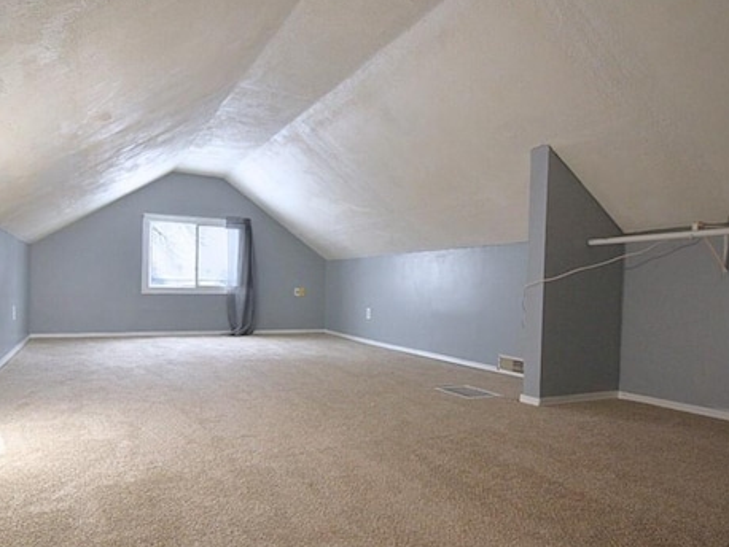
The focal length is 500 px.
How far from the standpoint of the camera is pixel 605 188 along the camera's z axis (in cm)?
345

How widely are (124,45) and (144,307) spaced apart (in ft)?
18.0

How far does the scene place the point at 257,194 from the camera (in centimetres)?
704

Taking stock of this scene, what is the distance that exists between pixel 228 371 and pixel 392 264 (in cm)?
276

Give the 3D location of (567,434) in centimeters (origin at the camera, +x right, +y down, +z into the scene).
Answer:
(105, 84, 262)

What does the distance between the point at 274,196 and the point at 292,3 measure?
4.33 meters

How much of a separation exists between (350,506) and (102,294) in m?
5.92

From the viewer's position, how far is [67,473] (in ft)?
5.89

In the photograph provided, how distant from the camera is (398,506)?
1.64 m

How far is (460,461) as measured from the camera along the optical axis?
6.97 feet

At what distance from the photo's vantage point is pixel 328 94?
12.8 feet

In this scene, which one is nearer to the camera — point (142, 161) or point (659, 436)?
point (659, 436)

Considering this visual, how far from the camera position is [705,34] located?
2270mm

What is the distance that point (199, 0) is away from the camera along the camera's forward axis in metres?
1.78

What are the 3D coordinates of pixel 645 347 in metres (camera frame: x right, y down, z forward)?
(1.95, 0.53, 3.60)

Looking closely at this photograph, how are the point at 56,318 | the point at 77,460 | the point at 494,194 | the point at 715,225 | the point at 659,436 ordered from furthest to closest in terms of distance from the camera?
the point at 56,318 > the point at 494,194 > the point at 715,225 > the point at 659,436 > the point at 77,460

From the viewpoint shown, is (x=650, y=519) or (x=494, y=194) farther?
(x=494, y=194)

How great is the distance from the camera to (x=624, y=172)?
3.24 m

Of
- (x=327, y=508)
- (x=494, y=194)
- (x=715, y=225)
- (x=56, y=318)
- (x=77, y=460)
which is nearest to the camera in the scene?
(x=327, y=508)

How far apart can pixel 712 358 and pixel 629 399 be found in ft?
1.98

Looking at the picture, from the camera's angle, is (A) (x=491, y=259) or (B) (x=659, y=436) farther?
(A) (x=491, y=259)

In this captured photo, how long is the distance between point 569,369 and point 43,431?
10.5ft

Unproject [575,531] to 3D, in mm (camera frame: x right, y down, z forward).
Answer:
(641, 795, 1531)
